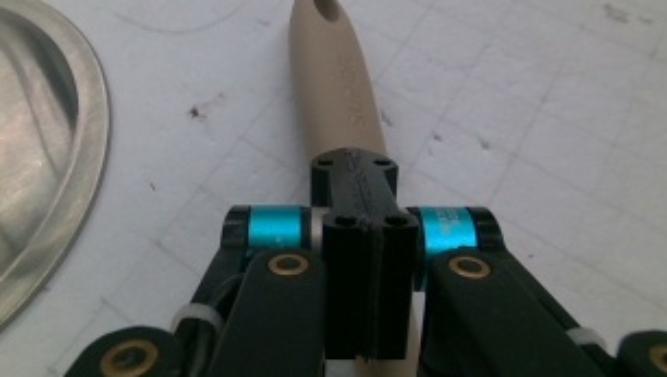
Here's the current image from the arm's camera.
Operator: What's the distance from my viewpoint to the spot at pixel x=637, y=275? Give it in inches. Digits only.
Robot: 5.1
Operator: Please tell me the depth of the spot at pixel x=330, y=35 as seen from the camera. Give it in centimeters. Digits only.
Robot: 13.7
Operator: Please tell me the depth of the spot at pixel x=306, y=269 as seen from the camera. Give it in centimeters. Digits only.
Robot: 6.5
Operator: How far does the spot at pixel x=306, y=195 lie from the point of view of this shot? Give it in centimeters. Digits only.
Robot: 13.6
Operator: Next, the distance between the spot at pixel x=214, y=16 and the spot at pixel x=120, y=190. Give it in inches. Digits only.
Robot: 2.8
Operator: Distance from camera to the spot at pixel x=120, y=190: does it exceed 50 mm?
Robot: yes
